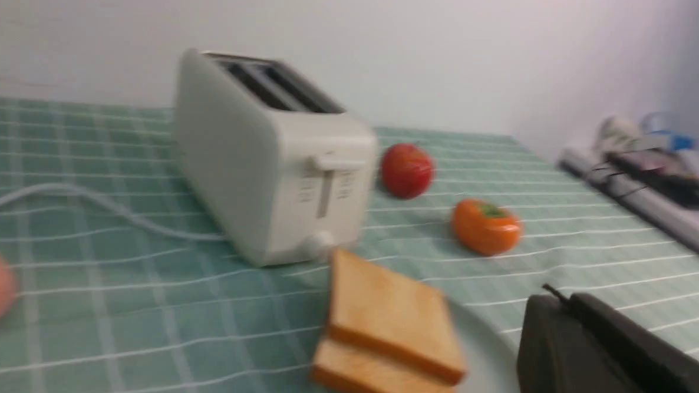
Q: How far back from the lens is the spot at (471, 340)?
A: 52.4cm
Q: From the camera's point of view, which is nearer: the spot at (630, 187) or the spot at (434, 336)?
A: The spot at (434, 336)
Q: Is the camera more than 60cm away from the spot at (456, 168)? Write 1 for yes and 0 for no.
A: 1
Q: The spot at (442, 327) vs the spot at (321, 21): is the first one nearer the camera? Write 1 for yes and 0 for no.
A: 1
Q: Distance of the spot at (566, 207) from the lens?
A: 95.3cm
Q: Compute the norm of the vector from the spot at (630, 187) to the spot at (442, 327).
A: 104.3cm
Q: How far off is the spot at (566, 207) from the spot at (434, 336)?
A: 59.5cm
